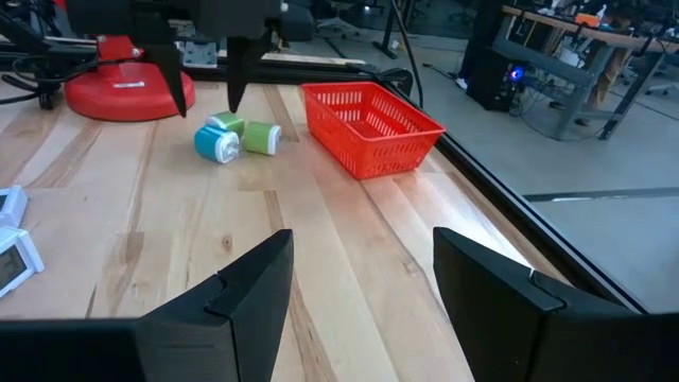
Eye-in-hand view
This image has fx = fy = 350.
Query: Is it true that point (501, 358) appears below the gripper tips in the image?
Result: yes
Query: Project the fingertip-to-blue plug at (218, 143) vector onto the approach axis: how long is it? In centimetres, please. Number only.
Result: 24.4
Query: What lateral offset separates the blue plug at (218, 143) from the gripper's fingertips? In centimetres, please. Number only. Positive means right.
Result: -13.1
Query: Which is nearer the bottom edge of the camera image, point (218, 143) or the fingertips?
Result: the fingertips
